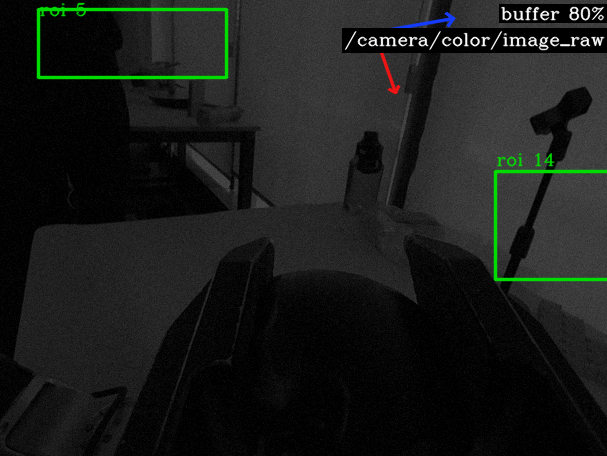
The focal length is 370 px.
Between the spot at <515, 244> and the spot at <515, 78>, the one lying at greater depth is the spot at <515, 78>.
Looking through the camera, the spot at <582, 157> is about 28.9 inches away.
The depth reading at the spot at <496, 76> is 34.4 inches.
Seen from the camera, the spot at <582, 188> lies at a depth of 29.0 inches.
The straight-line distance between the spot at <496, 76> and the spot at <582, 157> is 11.1 inches.
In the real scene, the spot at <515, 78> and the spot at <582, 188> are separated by 11.6 inches, point to point.
